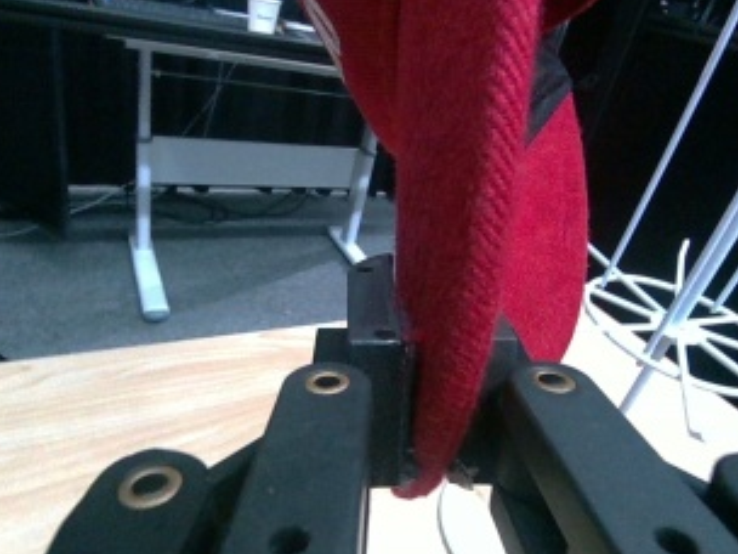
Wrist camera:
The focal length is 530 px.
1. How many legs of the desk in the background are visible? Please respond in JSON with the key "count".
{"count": 2}
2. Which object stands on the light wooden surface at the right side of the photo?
A white wire rack
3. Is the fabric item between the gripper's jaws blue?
No, the fabric item is red.
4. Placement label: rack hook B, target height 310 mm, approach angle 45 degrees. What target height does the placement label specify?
The placement label specifies a target height of 310 mm.
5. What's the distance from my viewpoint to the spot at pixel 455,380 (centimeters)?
7.9
